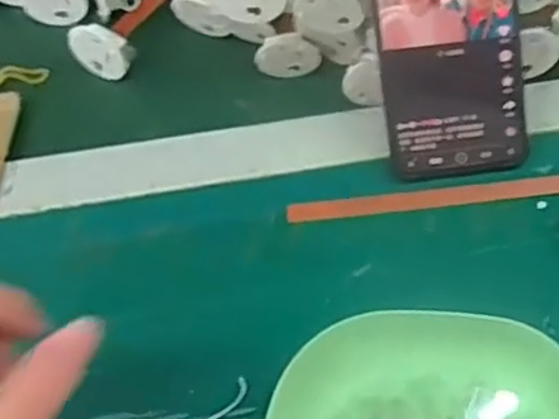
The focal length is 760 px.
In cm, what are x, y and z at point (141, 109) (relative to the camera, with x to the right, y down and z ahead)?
(-8.3, -6.4, 50.3)

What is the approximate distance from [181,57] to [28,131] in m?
0.100

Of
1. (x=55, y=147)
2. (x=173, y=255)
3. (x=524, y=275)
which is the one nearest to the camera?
(x=524, y=275)

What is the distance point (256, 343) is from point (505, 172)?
0.161m

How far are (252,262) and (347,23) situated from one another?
14.5 centimetres

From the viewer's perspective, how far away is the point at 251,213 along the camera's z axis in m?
0.432

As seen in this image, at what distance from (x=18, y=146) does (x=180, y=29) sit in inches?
4.80

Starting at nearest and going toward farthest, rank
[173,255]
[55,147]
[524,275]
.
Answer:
1. [524,275]
2. [173,255]
3. [55,147]

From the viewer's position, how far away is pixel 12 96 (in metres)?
0.514

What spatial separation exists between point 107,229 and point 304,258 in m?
0.108

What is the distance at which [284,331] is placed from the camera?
39.1cm

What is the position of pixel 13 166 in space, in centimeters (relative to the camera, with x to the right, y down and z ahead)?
(-14.8, -2.6, 48.1)

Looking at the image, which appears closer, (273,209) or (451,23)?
(451,23)

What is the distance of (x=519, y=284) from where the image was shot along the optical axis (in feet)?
1.247

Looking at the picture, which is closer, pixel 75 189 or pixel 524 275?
pixel 524 275

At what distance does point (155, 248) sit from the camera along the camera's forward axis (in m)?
0.427

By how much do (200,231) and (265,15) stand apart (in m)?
0.125

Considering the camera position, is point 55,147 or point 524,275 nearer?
point 524,275

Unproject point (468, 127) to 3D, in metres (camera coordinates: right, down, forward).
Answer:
(0.103, -0.045, 0.403)

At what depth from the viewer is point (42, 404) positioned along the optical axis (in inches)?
11.04

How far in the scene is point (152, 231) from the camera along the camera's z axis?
435 mm

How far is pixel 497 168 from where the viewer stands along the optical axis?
1.347ft

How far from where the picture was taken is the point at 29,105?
1.682 ft
